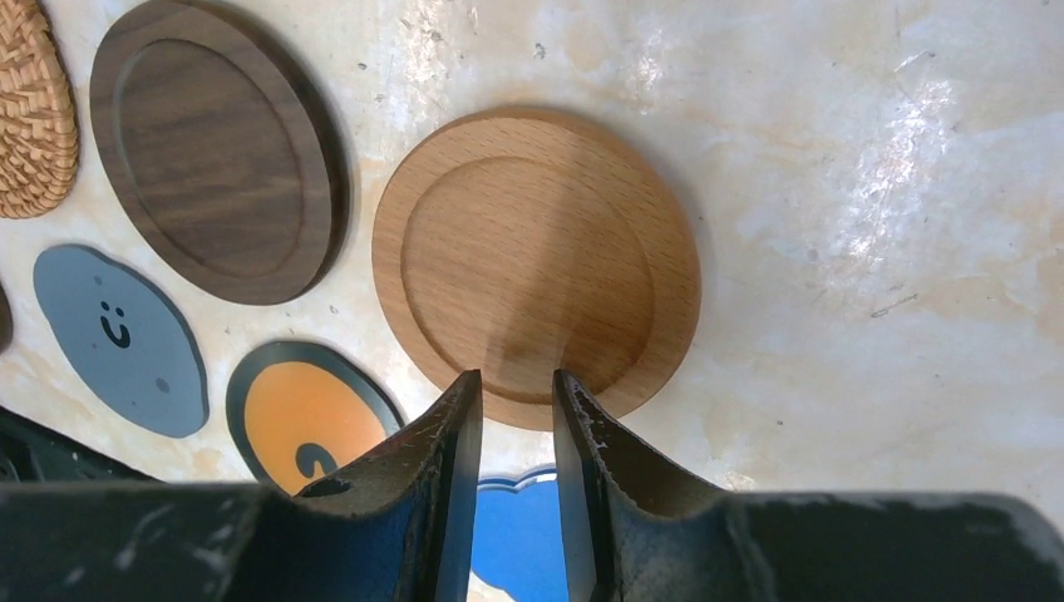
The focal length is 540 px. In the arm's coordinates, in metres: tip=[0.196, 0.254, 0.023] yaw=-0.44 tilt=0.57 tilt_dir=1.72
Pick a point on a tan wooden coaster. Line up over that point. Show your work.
Tan wooden coaster: pixel (537, 279)
Where the gripper would land: (525, 368)
Error right in the picture ≈ 0.003 m
Error up in the picture ≈ 0.028 m
Picture right, in the arm's axes = (cos(yaw), sin(yaw)) = (cos(-0.44), sin(-0.44)) = (0.905, -0.426)
Picture up, in the arm's axes = (-sin(yaw), cos(yaw)) = (0.426, 0.905)
Move = error right * picture right + error up * picture up = 0.003 * (0.905, -0.426) + 0.028 * (0.426, 0.905) = (0.015, 0.024) m
Goal = tip + move = (0.196, 0.254) + (0.015, 0.024) = (0.211, 0.278) m
Length of the move = sqrt(0.015^2 + 0.024^2) = 0.028 m
Lined up before the move (within 0.02 m)? 0.028 >= 0.02, so no
